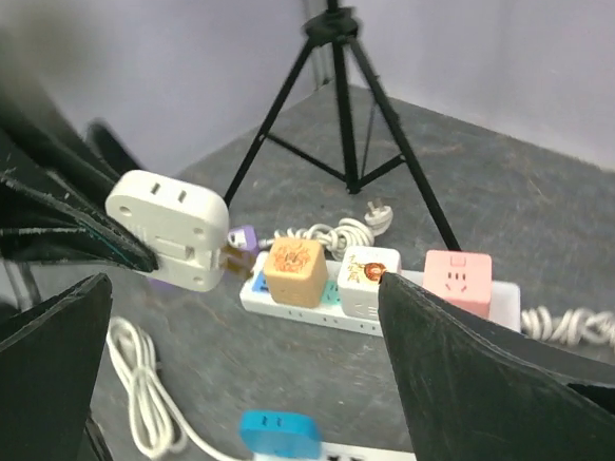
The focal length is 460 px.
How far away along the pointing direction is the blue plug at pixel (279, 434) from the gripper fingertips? 0.023 meters.
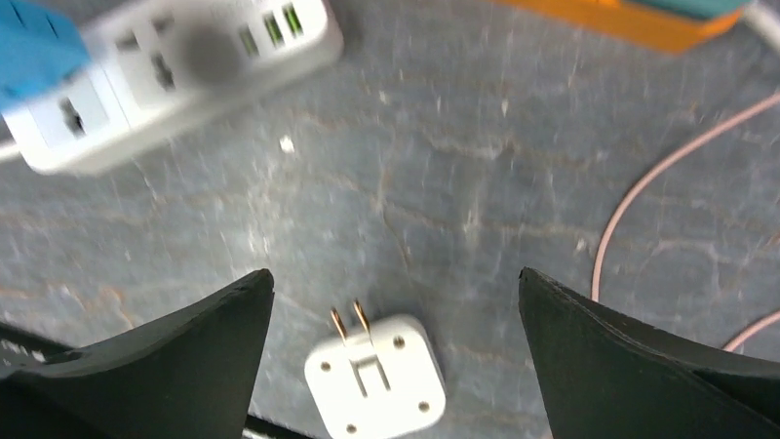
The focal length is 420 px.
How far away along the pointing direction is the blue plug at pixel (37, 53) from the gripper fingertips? 0.072 meters.
